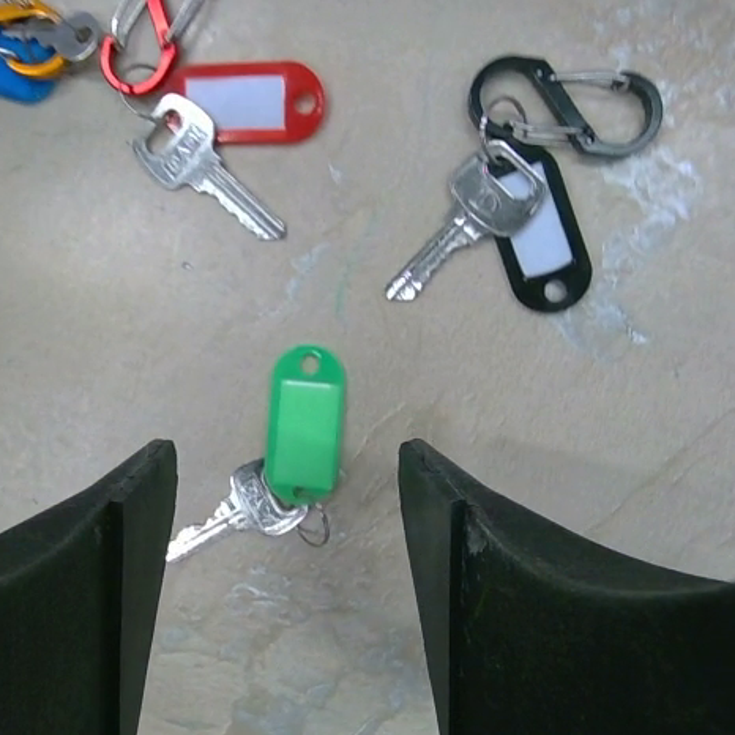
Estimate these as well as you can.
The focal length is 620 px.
Q1. How far left or right of the fingertips is the green tag at (306,382)?
A1. right by 0.6 cm

Q2. How much more must the gripper move forward for its fingers to be level with the red tag at (272,101)?
A) 18.3 cm B) 9.6 cm
A2. B)

Q3. left or right of the gripper, the red clip at (139,87)?
A) left B) right
A3. A)

Q4. Would the green tag at (306,382) remain out ahead of the end effector after it moves 9 cm forward?
A) Yes B) No
A4. B)

Q5. Advance the TCP 20 cm along its approach direction: would it remain short of the red clip at (139,87)?
A) Yes B) No
A5. B)

